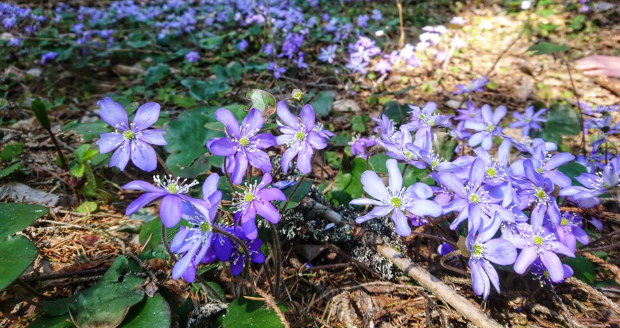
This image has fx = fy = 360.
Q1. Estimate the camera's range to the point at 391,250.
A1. 13.4 centimeters.

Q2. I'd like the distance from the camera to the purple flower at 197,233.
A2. 10.5 centimeters.

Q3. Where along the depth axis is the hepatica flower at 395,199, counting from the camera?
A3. 11.5 centimeters.

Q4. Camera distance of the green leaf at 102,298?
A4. 10.8 centimeters.

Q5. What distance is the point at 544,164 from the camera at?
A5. 12.9 centimeters.

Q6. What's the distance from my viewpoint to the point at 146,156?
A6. 11.6 centimeters.

